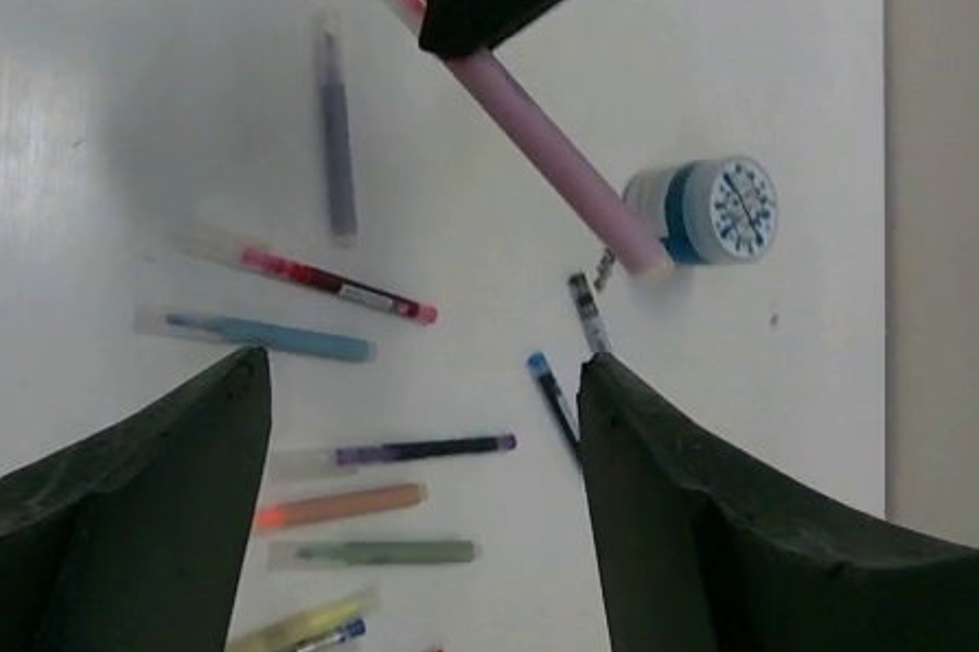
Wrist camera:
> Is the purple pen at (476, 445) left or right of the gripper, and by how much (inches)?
It's 0.7in right.
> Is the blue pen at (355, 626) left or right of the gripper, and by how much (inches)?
It's 1.7in left.
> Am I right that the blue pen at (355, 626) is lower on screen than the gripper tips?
Yes.
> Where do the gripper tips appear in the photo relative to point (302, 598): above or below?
In the photo, the gripper tips are above point (302, 598).
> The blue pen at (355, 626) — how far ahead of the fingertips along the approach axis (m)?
Roughly 0.053m.
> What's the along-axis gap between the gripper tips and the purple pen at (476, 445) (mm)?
144mm from the fingertips.
